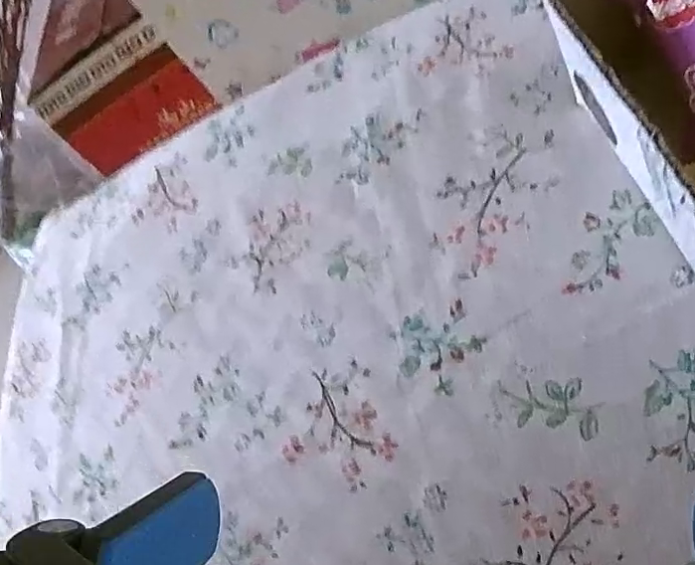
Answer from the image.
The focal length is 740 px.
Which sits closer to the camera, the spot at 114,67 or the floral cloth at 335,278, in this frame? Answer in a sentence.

Of the two, the spot at 114,67 and the floral cloth at 335,278, the one nearest the camera is the floral cloth.

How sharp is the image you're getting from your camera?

It's somewhat soft and grainy, with fine details a little blurred.

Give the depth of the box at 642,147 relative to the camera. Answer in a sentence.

The camera's distance to the box at 642,147 comes out to 231 mm.

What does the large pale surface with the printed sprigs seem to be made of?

Thin fabric

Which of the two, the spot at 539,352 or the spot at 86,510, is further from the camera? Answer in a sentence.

Looking at the spot at 539,352 and the spot at 86,510, the one further back is the spot at 86,510.

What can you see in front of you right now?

A floral cloth, a red item, clear plastic, something pink and purple, and a blue and black gripper finger

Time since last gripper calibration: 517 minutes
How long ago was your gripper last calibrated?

517 minutes ago

